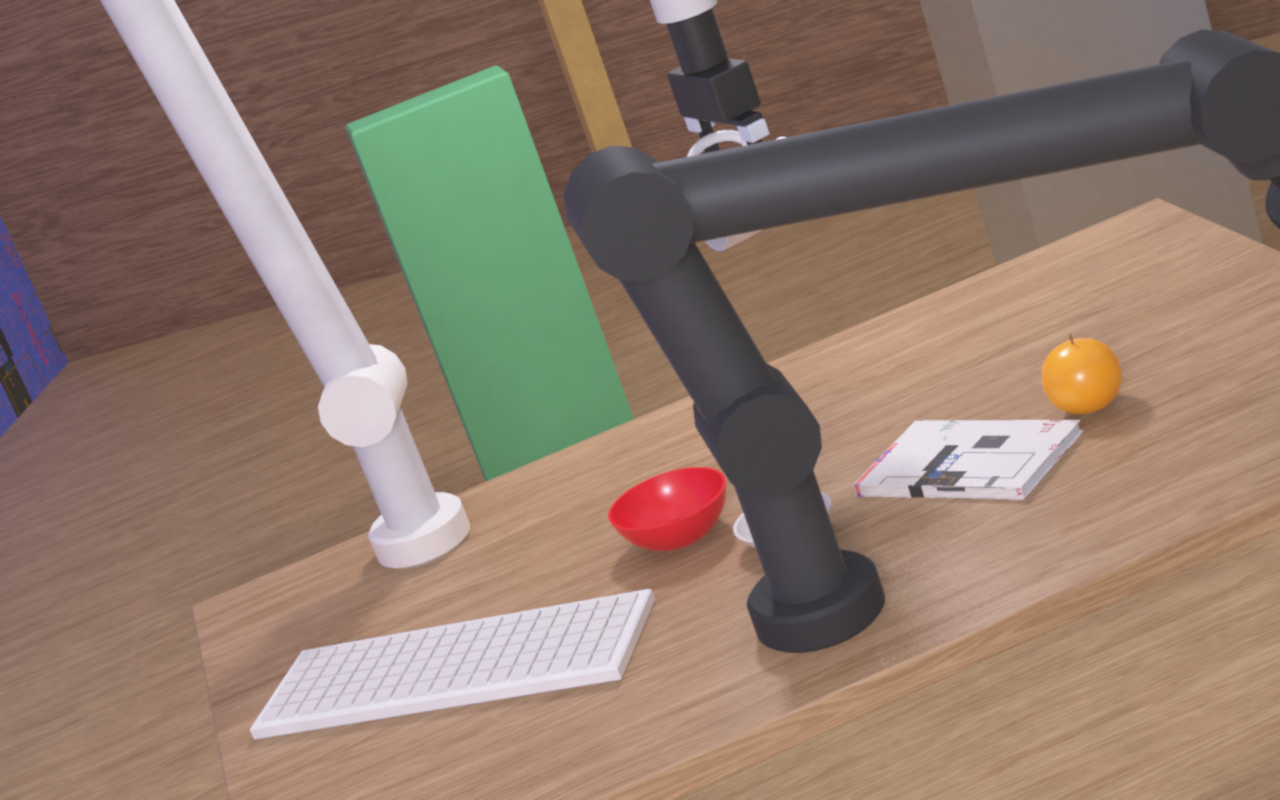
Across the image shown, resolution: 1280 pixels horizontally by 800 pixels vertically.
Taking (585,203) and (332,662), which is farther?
(332,662)

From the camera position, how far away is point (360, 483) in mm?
4178

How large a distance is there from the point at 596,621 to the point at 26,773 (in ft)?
6.096

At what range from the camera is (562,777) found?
1.775 m

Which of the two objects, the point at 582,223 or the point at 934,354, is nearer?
the point at 582,223

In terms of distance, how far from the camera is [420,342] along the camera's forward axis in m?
4.808

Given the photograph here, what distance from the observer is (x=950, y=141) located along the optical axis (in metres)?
1.683

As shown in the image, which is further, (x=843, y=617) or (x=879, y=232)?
(x=879, y=232)

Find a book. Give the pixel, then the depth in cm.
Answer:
[969,459], 202.1 cm

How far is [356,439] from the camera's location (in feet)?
7.179

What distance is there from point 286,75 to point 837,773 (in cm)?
288.0

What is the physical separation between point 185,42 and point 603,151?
52.1 centimetres

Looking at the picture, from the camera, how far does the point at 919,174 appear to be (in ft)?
5.543

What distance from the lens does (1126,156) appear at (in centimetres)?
170.2

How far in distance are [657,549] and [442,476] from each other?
2.048 m

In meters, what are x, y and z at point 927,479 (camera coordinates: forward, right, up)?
(2.012, 0.258, -0.071)

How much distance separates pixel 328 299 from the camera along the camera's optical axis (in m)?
2.157

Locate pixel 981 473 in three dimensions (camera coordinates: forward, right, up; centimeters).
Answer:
(198.8, 30.3, -6.5)

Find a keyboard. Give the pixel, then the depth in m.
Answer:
(457, 665), 1.972 m
